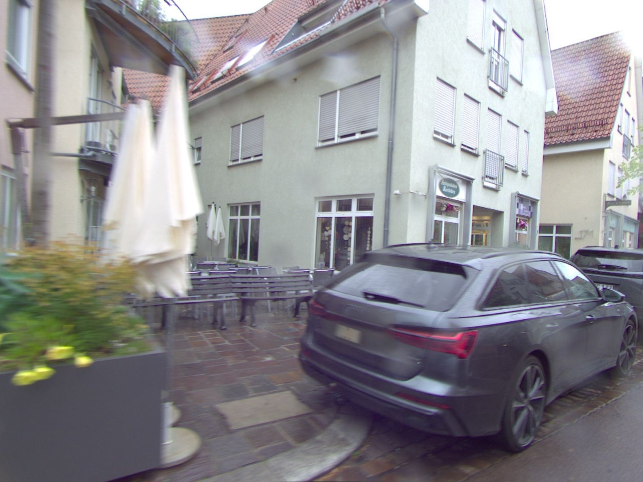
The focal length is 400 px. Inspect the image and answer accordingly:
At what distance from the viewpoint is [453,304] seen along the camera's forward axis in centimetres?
289

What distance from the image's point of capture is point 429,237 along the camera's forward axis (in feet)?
30.7

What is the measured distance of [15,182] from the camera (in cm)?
518

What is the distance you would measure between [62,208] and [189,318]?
9.59 ft

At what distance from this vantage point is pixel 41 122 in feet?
8.34

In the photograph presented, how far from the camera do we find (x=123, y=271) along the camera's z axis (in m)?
2.31

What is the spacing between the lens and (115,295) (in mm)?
2277

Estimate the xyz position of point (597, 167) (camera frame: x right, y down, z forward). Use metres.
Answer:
(11.66, -2.97, 16.70)

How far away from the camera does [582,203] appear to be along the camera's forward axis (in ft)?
56.0

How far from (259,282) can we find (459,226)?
573cm

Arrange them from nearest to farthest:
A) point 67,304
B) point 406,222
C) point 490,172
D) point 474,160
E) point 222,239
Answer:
1. point 67,304
2. point 406,222
3. point 474,160
4. point 490,172
5. point 222,239

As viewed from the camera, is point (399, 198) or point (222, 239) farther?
point (222, 239)

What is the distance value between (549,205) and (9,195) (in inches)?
760

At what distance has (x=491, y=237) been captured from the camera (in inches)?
498

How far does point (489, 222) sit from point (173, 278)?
39.6ft

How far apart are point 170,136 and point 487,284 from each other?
2.46 m

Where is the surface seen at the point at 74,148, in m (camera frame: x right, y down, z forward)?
(-4.38, -1.57, 7.02)

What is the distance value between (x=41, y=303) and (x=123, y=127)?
1575 millimetres

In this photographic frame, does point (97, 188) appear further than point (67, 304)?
Yes

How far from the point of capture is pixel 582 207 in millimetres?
17118

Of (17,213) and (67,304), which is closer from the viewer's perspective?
(67,304)

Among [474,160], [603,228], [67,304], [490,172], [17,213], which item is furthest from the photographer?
[603,228]

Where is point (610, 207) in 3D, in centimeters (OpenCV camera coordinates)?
(1343, -149, 1837)
